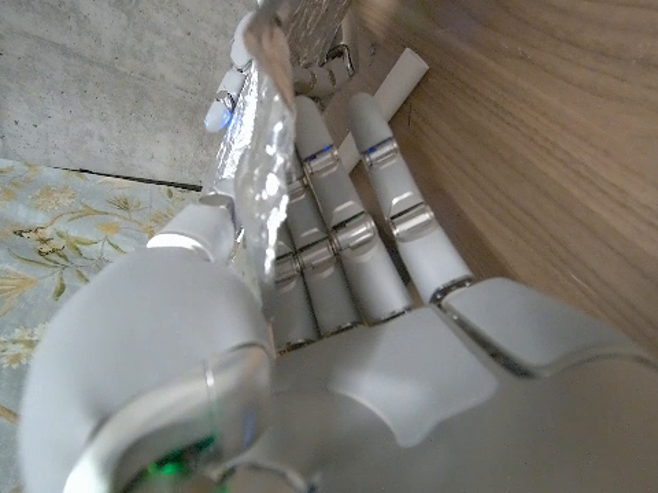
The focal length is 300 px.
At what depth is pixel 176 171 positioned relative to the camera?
2.881 feet

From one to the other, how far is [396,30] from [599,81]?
8.14 inches

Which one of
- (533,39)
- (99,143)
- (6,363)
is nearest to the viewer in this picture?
(533,39)

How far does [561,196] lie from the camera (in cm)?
19.7

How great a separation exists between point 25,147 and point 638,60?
107.3cm

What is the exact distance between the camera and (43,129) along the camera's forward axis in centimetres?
70.0

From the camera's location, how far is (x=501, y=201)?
8.90 inches

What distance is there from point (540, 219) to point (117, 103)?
0.902 metres

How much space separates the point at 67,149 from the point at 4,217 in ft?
1.011

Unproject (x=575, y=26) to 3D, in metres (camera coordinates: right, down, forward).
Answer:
(0.150, -0.124, 0.204)

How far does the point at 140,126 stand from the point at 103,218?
0.951 ft

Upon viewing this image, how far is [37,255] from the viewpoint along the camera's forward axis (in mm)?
488

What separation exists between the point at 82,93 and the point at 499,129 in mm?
884

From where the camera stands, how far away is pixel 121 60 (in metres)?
0.684

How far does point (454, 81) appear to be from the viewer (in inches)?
10.62

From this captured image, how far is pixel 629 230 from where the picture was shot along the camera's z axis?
0.172 meters

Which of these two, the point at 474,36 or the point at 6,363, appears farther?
the point at 6,363

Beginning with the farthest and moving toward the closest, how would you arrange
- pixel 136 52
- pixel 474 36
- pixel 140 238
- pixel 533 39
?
pixel 136 52, pixel 140 238, pixel 474 36, pixel 533 39

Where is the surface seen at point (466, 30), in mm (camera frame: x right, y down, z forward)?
(112, -163, 265)

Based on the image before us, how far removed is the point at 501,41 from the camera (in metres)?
0.241

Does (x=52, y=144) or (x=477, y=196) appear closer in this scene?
(x=477, y=196)

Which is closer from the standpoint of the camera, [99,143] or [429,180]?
[429,180]

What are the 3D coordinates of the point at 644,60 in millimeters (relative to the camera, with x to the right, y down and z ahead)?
(164, -89, 176)
